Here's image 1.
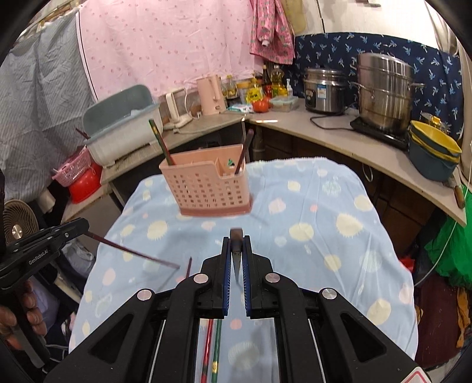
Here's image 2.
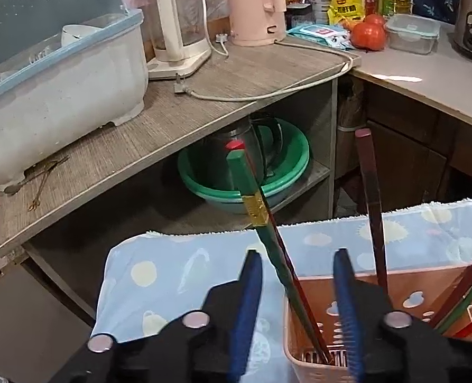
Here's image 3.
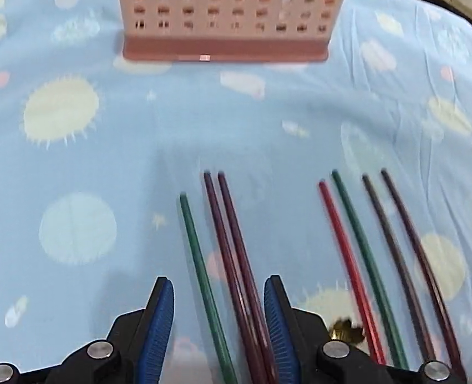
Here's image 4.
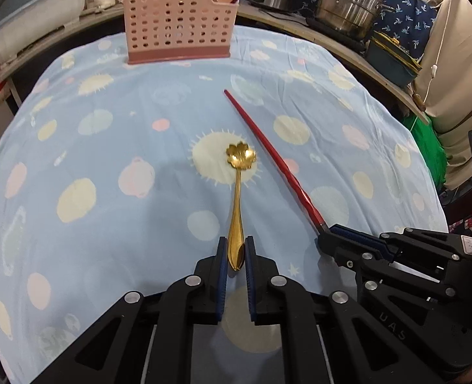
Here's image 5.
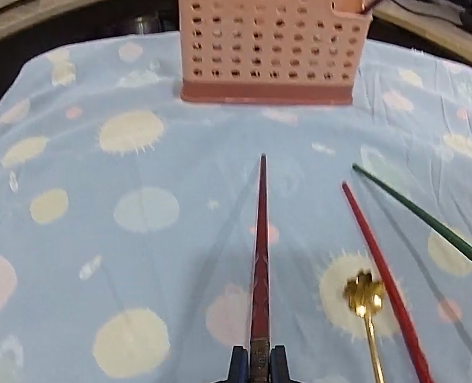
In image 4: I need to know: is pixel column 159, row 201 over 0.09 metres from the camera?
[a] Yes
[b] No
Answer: a
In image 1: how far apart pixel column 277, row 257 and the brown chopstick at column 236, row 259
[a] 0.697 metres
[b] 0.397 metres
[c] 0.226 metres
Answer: c
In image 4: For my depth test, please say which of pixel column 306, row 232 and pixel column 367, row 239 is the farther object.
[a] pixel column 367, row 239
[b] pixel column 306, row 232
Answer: b
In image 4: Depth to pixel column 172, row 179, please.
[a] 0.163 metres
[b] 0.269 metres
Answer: a
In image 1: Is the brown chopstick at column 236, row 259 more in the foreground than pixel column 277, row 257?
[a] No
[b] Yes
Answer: b
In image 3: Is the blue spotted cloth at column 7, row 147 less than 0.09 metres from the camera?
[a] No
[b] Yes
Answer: a
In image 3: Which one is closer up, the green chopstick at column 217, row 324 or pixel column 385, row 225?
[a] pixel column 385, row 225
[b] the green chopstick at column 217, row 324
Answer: b
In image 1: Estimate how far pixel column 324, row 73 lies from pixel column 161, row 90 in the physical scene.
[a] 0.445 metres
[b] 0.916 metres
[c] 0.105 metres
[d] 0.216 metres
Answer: b
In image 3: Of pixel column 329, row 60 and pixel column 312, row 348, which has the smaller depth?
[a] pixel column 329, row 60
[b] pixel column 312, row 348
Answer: b
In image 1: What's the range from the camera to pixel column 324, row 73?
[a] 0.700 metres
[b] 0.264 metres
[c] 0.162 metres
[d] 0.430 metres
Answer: a
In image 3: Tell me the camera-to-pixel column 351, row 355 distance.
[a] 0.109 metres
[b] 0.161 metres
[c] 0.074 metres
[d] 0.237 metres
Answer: c
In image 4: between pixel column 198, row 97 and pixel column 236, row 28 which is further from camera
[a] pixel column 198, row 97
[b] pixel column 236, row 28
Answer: b
